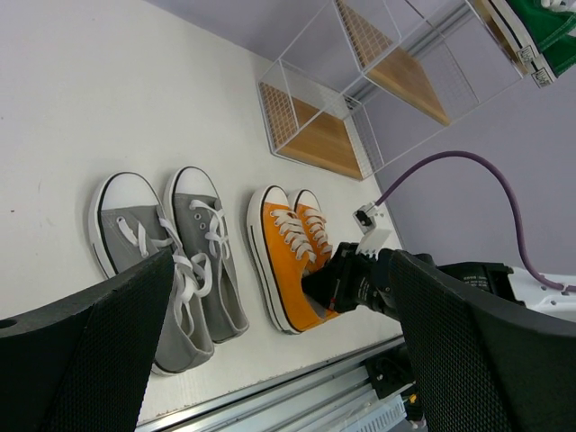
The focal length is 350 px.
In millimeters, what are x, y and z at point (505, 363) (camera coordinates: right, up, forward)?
(45, -30, 73)

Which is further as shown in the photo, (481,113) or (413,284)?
(481,113)

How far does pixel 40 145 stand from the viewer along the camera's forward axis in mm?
420

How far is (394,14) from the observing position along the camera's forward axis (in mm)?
879

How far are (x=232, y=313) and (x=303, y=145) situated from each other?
45.4cm

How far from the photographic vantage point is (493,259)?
2.798 ft

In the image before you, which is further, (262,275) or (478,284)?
(262,275)

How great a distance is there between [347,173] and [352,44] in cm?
33.6

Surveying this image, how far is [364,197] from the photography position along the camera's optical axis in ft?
2.943

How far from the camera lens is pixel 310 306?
51.8 centimetres

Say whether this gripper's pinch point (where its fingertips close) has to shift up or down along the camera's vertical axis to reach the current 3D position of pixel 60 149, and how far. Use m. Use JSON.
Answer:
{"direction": "up", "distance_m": 0.103}

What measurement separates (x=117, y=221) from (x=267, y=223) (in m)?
0.228

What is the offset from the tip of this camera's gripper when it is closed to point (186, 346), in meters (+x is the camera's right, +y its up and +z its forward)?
(-0.105, -0.117, 0.222)

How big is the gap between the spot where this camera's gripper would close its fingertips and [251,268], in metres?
0.415

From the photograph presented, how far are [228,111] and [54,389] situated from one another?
661mm

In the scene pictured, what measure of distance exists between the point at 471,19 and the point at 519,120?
12.11 inches

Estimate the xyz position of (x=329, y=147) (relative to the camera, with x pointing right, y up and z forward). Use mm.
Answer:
(100, 172, 861)

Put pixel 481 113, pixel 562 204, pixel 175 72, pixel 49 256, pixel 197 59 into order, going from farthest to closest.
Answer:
pixel 481 113
pixel 562 204
pixel 197 59
pixel 175 72
pixel 49 256

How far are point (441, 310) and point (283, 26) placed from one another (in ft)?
2.816

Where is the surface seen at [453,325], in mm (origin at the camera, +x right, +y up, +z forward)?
(45, -29, 96)

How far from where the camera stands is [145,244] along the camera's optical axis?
39.8cm

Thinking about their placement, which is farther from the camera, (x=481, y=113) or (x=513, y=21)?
(x=481, y=113)

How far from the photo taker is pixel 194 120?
2.010 feet

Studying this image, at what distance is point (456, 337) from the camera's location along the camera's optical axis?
0.307 ft

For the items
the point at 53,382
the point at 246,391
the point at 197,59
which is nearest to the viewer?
the point at 53,382

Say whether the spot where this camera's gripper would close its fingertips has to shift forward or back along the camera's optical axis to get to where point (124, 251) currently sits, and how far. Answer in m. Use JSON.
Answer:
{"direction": "forward", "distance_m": 0.244}

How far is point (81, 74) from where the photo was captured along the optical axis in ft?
1.639
